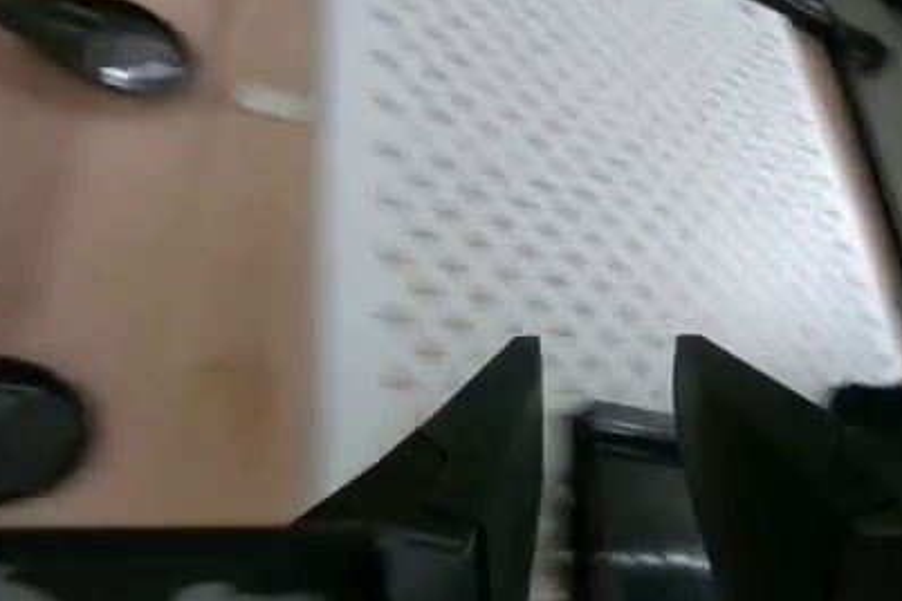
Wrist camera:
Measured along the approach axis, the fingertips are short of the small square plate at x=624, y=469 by 4.8 cm.
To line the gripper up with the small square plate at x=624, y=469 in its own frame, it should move 0.5 cm to the right and 5.3 cm down.
